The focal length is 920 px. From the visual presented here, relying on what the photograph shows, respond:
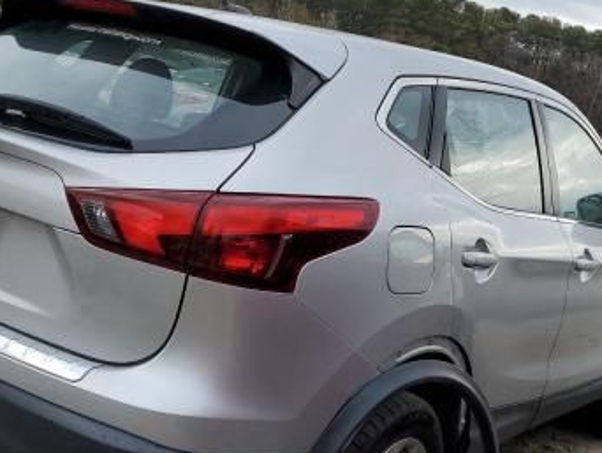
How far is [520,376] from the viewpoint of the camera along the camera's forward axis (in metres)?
3.33

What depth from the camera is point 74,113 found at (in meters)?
2.36

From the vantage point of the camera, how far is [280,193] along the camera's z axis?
7.15ft

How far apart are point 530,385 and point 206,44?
1.81 metres

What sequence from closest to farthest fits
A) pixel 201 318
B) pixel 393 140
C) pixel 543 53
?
pixel 201 318, pixel 393 140, pixel 543 53

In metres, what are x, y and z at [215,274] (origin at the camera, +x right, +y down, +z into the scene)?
(-0.19, 0.11, 2.08)

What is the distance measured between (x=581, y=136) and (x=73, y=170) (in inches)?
100

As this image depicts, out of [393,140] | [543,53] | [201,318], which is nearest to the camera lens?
[201,318]

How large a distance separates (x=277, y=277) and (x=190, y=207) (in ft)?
0.85

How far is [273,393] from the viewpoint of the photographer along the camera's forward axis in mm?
2173

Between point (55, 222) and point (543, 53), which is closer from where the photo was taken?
point (55, 222)

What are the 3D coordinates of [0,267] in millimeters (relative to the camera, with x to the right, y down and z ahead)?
(-766, 103, 2314)

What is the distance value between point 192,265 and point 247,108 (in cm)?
50

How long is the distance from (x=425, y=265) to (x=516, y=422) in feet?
3.90

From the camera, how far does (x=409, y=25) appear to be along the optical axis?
2968 inches

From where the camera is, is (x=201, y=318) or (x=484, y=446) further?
(x=484, y=446)

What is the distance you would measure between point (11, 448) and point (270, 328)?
0.70 m

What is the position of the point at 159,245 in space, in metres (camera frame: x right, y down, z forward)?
(-0.32, 0.04, 2.09)

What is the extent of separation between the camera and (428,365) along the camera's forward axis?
8.57 feet

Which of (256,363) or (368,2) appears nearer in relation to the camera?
(256,363)

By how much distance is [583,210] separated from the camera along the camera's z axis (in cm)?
380

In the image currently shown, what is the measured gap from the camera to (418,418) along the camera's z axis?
8.50 feet

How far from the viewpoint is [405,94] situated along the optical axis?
9.02ft
